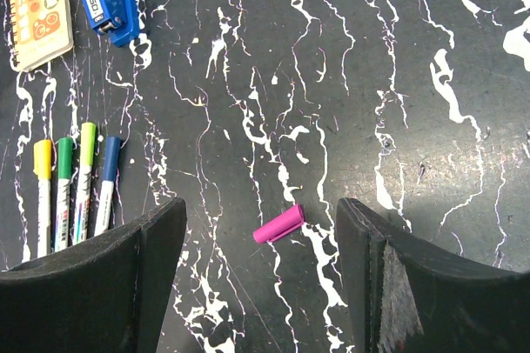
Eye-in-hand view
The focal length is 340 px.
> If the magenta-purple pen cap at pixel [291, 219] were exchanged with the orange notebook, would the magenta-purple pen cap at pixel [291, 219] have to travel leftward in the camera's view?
yes
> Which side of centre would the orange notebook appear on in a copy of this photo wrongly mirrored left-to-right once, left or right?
right
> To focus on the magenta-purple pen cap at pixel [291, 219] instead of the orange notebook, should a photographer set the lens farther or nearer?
nearer
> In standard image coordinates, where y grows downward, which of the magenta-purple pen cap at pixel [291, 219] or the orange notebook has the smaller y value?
the orange notebook
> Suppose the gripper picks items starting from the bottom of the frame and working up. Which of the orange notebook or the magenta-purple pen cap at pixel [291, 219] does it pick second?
the orange notebook
